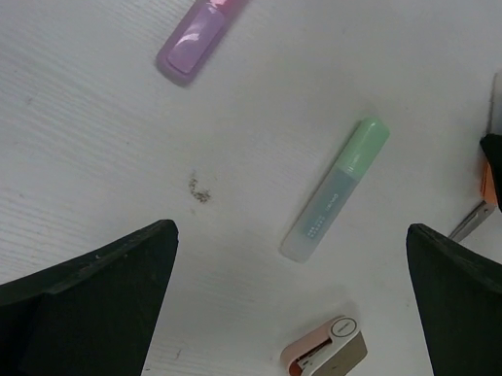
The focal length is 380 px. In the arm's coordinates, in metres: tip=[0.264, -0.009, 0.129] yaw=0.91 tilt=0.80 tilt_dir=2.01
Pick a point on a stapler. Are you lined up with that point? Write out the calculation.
Stapler: at (325, 355)
Spot straight below the gripper: (221, 181)
Error right in the picture ≈ 0.066 m
Error up in the picture ≈ -0.130 m
Picture right, in the arm's axes = (cos(yaw), sin(yaw)) = (cos(0.91), sin(0.91)) = (0.614, 0.790)
Picture up, in the arm's axes = (-sin(yaw), cos(yaw)) = (-0.790, 0.614)
Move = error right * picture right + error up * picture up = 0.066 * (0.614, 0.790) + (-0.130) * (-0.790, 0.614) = (0.143, -0.028) m
Target = tip + move = (0.264, -0.009) + (0.143, -0.028) = (0.407, -0.037) m
Distance to move = sqrt(0.143^2 + (-0.028)^2) = 0.146 m
Lined up (within 0.02 m)? 0.146 >= 0.02, so no
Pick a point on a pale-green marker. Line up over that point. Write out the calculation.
Pale-green marker: at (337, 189)
Spot straight below the gripper: (221, 181)
Error right in the picture ≈ 0.080 m
Error up in the picture ≈ -0.010 m
Picture right, in the arm's axes = (cos(yaw), sin(yaw)) = (cos(0.91), sin(0.91)) = (0.614, 0.790)
Picture up, in the arm's axes = (-sin(yaw), cos(yaw)) = (-0.790, 0.614)
Move = error right * picture right + error up * picture up = 0.080 * (0.614, 0.790) + (-0.010) * (-0.790, 0.614) = (0.057, 0.057) m
Target = tip + move = (0.264, -0.009) + (0.057, 0.057) = (0.321, 0.048) m
Distance to move = sqrt(0.057^2 + 0.057^2) = 0.081 m
Lined up before the move (within 0.02 m)? 0.081 >= 0.02, so no
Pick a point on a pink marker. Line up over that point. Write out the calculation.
Pink marker: at (216, 14)
Spot straight below the gripper: (221, 181)
Error right in the picture ≈ -0.003 m
Error up in the picture ≈ 0.100 m
Picture right, in the arm's axes = (cos(yaw), sin(yaw)) = (cos(0.91), sin(0.91)) = (0.614, 0.790)
Picture up, in the arm's axes = (-sin(yaw), cos(yaw)) = (-0.790, 0.614)
Move = error right * picture right + error up * picture up = -0.003 * (0.614, 0.790) + 0.100 * (-0.790, 0.614) = (-0.081, 0.059) m
Target = tip + move = (0.264, -0.009) + (-0.081, 0.059) = (0.183, 0.050) m
Distance to move = sqrt((-0.081)^2 + 0.059^2) = 0.100 m
Lined up before the move (within 0.02 m)? 0.100 >= 0.02, so no
